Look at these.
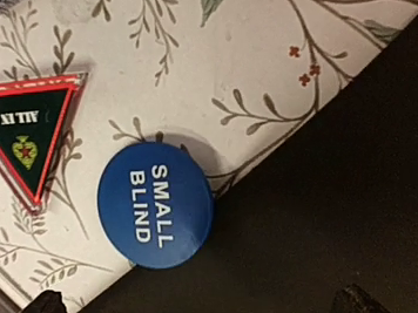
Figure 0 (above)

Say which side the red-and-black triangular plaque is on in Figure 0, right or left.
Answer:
Left.
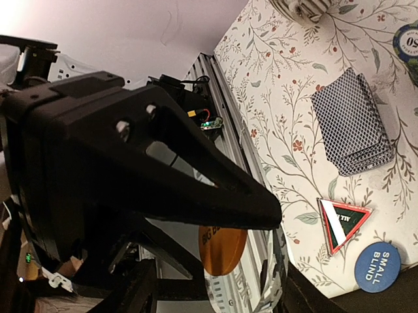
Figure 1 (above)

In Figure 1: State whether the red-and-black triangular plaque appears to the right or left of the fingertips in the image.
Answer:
Right.
